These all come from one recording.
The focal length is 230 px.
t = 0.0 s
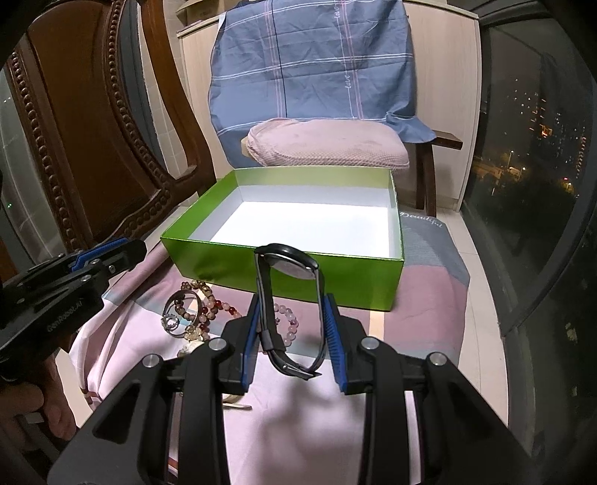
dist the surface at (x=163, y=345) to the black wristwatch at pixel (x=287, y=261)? roughly 7.9 inches
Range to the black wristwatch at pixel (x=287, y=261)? roughly 4.7 inches
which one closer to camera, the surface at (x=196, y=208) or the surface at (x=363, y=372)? the surface at (x=363, y=372)
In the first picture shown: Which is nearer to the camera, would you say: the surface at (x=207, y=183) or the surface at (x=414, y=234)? the surface at (x=414, y=234)
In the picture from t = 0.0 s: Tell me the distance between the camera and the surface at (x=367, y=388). roughly 2.4 inches
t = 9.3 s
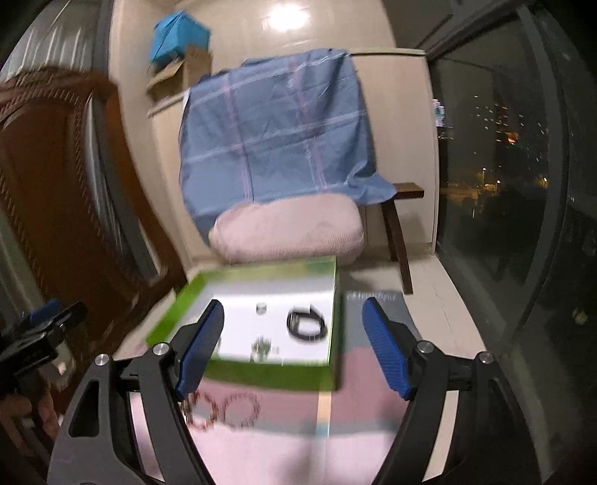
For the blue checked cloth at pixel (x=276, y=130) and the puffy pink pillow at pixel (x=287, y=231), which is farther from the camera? the blue checked cloth
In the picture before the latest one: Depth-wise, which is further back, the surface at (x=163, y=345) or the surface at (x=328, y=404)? the surface at (x=163, y=345)
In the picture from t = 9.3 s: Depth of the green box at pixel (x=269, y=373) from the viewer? roughly 8.9 inches
